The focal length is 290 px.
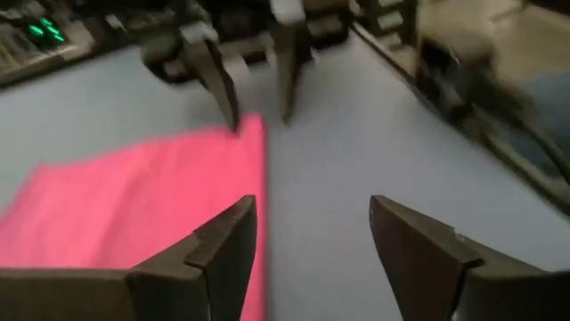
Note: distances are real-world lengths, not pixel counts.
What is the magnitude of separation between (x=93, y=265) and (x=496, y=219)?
0.792 feet

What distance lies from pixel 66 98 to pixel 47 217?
28.1 cm

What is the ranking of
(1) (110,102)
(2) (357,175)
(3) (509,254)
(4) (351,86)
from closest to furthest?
(3) (509,254) < (2) (357,175) < (4) (351,86) < (1) (110,102)

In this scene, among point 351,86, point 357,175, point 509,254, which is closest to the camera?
point 509,254

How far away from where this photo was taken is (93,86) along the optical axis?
0.443 meters

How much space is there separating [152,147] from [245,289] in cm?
22.2

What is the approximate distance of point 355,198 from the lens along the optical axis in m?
0.178

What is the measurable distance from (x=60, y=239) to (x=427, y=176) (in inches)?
10.40

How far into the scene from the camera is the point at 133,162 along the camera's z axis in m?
0.262

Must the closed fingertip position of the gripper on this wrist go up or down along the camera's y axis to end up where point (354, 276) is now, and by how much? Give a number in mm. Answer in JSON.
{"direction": "down", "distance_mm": 38}

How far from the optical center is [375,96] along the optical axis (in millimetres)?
246

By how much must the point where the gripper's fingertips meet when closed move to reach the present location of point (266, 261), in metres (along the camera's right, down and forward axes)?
(-0.022, 0.036, 0.053)

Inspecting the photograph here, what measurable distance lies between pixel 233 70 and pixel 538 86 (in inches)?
11.25

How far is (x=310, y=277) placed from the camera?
0.150 metres

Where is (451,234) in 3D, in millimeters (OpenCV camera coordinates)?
(42, 18, 73)

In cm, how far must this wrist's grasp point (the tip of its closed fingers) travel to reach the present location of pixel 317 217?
6.7

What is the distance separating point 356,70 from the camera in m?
0.283

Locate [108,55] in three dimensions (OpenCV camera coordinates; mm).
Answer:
(-332, -200, 529)

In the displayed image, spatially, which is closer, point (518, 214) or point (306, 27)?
point (518, 214)

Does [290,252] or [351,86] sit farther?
[351,86]

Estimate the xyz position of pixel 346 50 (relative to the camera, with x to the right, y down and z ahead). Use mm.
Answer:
(66, -125, 318)

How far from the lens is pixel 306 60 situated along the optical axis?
0.268 metres

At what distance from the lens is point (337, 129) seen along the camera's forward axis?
22.8 cm

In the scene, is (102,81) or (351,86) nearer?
(351,86)

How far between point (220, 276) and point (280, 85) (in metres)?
0.209

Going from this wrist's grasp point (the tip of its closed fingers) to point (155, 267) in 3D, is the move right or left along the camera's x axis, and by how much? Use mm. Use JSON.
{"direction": "left", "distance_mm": 37}

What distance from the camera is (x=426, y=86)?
200 millimetres
